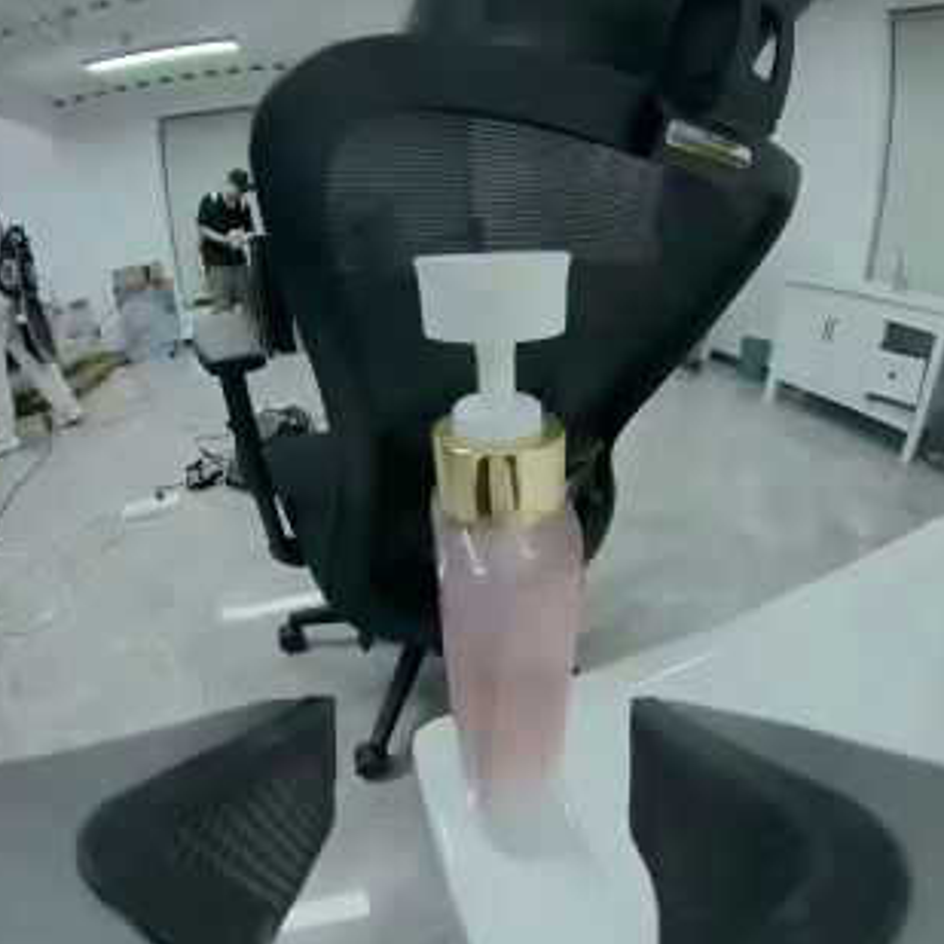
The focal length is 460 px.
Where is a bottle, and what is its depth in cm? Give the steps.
Pixel: (505, 526)
Opposite edges: (437, 552), (581, 544)
Size in the image = √((581 − 437)² + (552 − 544)²) = 144 px
Real size ≈ 4.1 cm
Depth = focal length × real size ÷ size in the image = 460 × 4.1 ÷ 144 = 13.1 cm
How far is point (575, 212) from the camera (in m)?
0.282
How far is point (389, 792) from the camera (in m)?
0.718
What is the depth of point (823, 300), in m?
2.072
